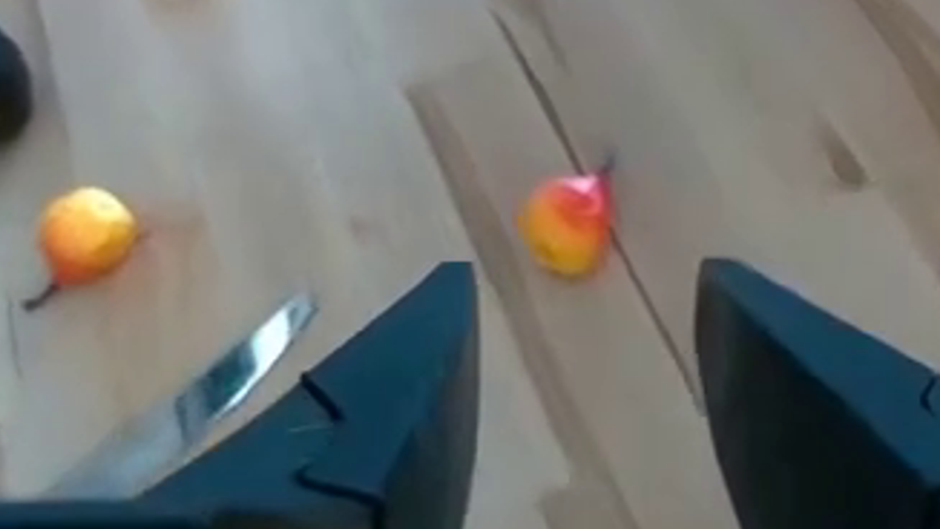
What is the remaining forward travel for the fingers to reach the red fruit?
7.1 in.

aim check on the red fruit, tolerance 2 in
No.

